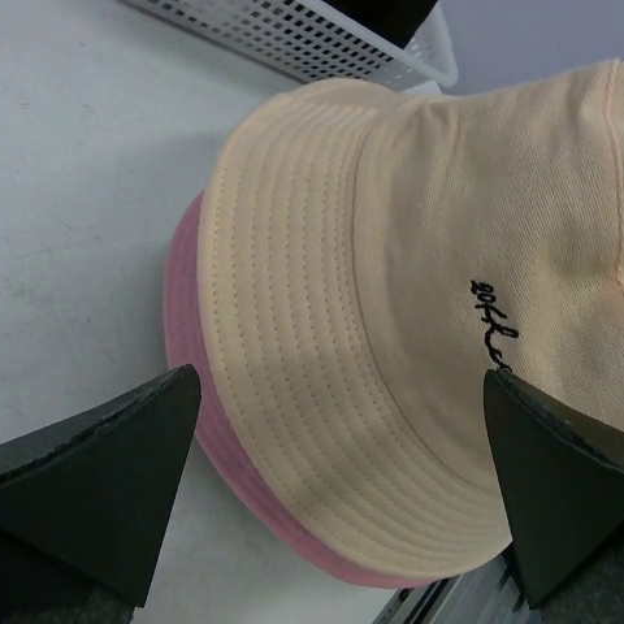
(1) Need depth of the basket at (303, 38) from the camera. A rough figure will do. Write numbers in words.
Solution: Forty-three centimetres.
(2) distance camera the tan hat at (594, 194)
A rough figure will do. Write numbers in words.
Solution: Fifteen centimetres.
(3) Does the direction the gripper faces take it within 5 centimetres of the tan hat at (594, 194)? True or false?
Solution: False.
